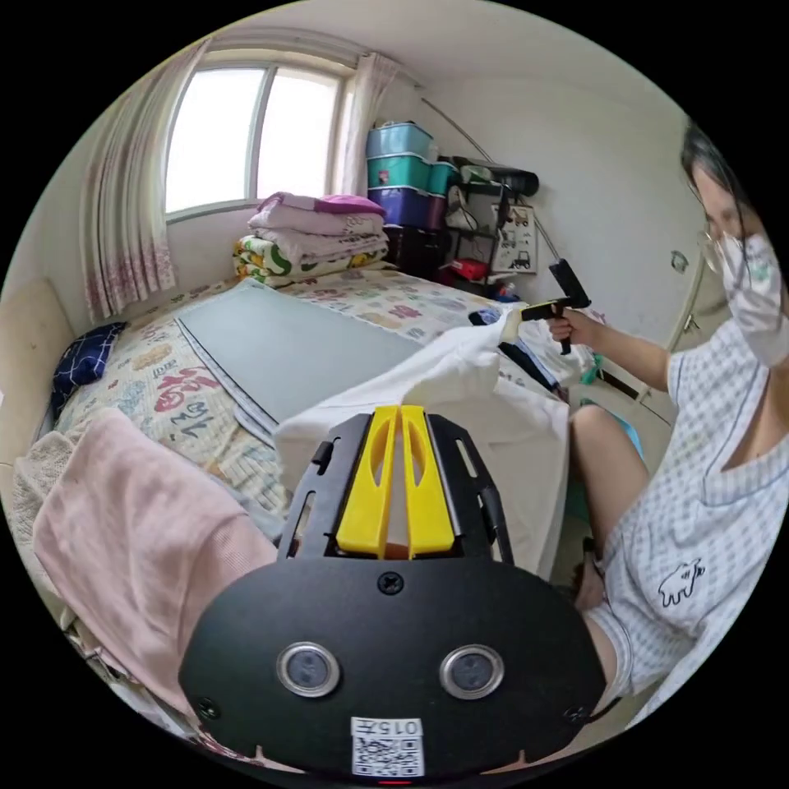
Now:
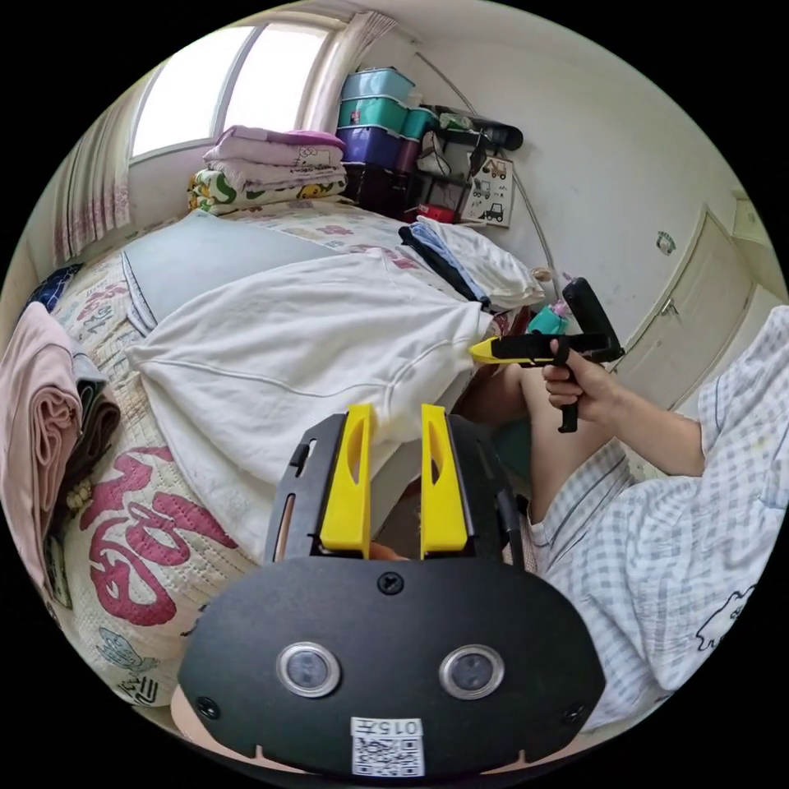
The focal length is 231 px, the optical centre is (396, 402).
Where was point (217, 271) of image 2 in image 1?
[335, 380]
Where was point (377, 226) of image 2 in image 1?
[435, 300]
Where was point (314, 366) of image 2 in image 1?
hidden
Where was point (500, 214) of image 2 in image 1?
[527, 261]
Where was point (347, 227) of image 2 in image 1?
[412, 306]
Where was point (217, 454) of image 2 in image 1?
hidden
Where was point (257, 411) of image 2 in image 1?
hidden
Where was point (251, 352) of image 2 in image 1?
hidden
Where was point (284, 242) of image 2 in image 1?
[375, 336]
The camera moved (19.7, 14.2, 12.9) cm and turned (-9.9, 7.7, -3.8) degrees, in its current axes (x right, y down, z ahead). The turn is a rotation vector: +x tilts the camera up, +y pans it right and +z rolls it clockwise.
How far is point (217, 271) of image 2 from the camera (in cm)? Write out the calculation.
Same point in image 1: (335, 380)
Lens distortion: too large to triangulate
Estimated depth ≈ 38.5 cm
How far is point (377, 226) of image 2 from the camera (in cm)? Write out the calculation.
Same point in image 1: (435, 300)
Lens distortion: too large to triangulate
Estimated depth ≈ 97.2 cm
